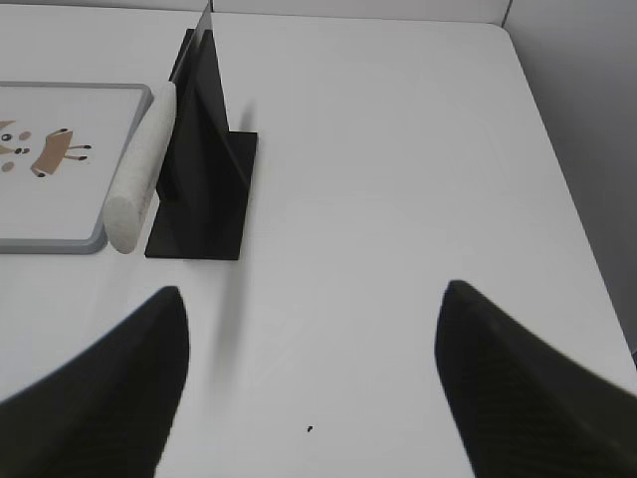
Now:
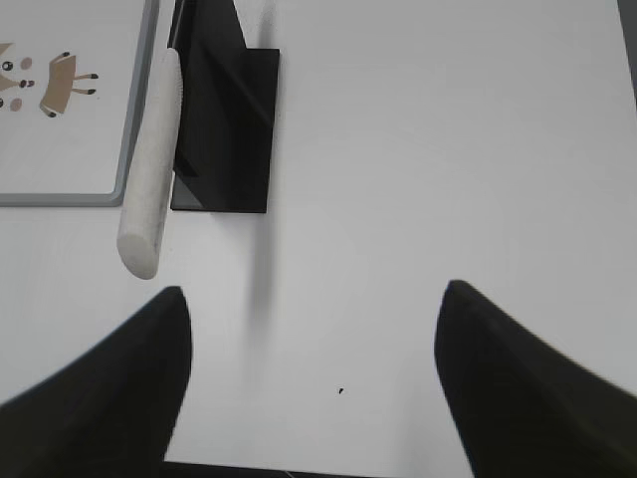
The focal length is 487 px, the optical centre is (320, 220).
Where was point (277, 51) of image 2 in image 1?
[255, 134]
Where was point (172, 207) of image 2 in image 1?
[147, 254]
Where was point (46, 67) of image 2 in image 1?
[43, 139]
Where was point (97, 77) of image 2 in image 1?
[89, 147]
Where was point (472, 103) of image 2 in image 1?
[427, 176]
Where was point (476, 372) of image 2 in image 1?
on the gripper
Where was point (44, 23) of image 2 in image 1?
[48, 108]
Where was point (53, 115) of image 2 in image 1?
[42, 175]
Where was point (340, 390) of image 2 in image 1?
[309, 428]
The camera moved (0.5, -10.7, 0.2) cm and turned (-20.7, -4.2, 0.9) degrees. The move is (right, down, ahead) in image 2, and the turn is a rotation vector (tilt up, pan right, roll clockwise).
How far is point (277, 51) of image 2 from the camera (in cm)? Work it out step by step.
Same point in image 1: (255, 134)
Lens distortion: small
Corrected for the turn = (255, 134) rotated by (20.7, 4.2, -0.9) degrees = (282, -67)
Parallax in y = -67 - 51 = -118 px
Pixels from centre = -67 - 220 = -287 px
Depth = (focal length · move down - pixels from centre · move ahead) / parallax = (487 · (-10.7) - (-287) · 0.2) / (-118) = (-5210.9 - (-57.4)) / (-118) = -5153.5 / (-118) = 43.7 cm
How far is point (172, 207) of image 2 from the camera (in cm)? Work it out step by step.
Same point in image 1: (147, 254)
Lens distortion: small
Corrected for the turn = (147, 254) rotated by (20.7, 4.2, -0.9) degrees = (180, 78)
Parallax in y = 78 - 207 = -129 px
Pixels from centre = 78 - 220 = -142 px
Depth = (focal length · move down - pixels from centre · move ahead) / parallax = (487 · (-10.7) - (-142) · 0.2) / (-129) = (-5210.9 - (-28.4)) / (-129) = -5182.5 / (-129) = 40.2 cm
